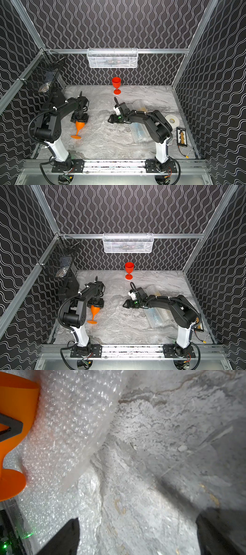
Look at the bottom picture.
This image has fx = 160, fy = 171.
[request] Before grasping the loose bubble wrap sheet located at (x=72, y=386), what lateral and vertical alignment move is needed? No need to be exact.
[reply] Roughly 8 cm left and 6 cm up.
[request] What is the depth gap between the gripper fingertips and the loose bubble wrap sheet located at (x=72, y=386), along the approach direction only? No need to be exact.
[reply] 11 cm ahead.
